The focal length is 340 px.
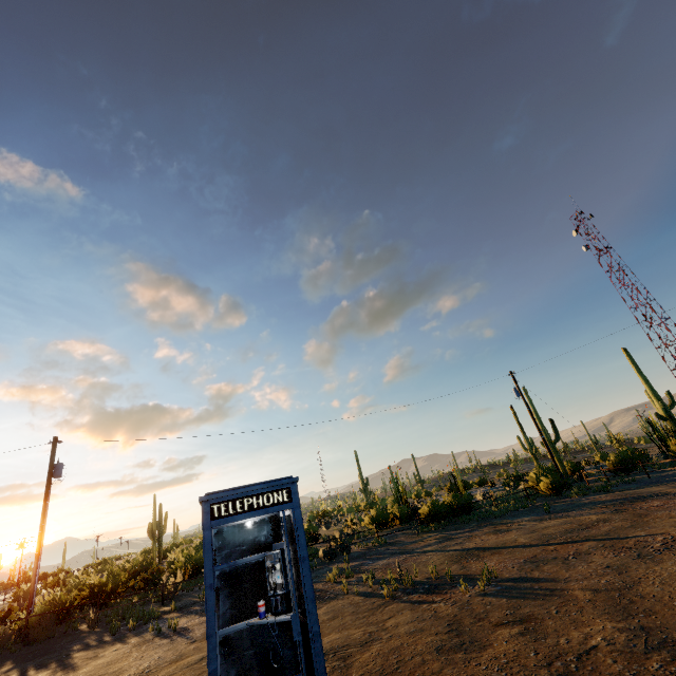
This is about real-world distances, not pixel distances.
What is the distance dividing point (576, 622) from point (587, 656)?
113 centimetres

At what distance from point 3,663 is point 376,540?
1468 cm

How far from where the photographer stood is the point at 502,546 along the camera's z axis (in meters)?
11.4

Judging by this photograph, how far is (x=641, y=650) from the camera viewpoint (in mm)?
4152

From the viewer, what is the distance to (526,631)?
17.4ft

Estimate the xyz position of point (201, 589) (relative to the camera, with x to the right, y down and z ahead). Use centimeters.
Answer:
(-673, 1239, 1662)

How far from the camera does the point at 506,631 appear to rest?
17.9ft

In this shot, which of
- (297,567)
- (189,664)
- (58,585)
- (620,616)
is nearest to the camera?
(297,567)

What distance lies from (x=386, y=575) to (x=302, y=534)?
9.86 meters

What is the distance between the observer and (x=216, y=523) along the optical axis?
3338mm

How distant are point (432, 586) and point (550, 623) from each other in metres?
3.93

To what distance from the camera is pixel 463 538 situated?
14453 millimetres

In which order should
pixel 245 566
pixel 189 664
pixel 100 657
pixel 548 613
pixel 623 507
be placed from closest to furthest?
pixel 245 566 < pixel 548 613 < pixel 189 664 < pixel 100 657 < pixel 623 507

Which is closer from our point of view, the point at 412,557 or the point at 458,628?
the point at 458,628

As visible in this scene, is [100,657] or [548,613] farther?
[100,657]

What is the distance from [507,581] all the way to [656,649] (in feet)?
13.3

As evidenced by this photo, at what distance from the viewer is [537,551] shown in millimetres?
9734

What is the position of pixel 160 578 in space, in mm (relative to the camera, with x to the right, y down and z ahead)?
(-10663, 14396, 20250)

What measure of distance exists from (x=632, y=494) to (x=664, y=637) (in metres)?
15.2

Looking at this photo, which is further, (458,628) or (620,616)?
(458,628)

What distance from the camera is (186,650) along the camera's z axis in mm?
8289

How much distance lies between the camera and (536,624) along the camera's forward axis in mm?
5473

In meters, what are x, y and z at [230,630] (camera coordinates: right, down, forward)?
(-1.17, 3.20, 3.70)
